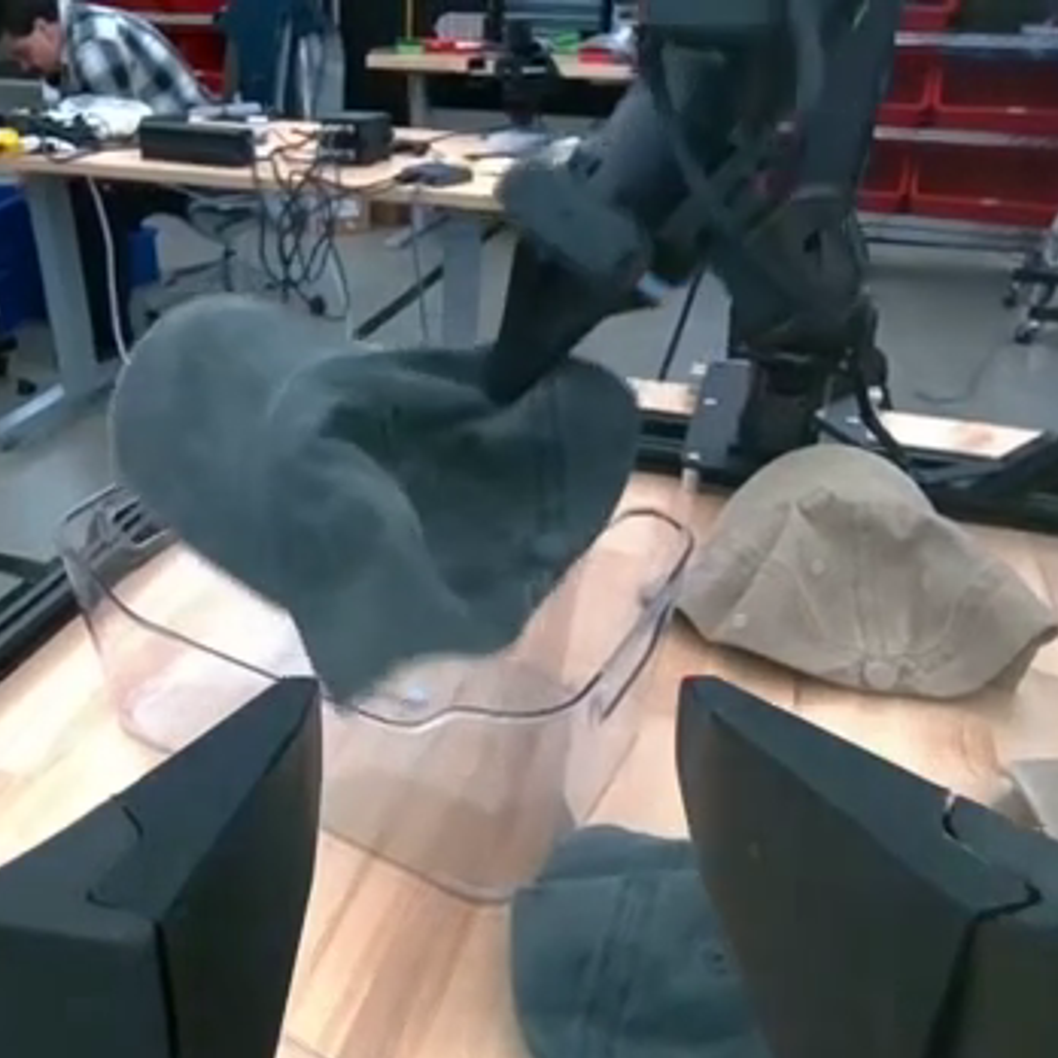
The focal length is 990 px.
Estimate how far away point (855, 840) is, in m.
0.070
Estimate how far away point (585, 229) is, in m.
0.338
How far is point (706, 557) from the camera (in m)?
0.574
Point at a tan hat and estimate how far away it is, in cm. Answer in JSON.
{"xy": [843, 582], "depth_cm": 54.2}
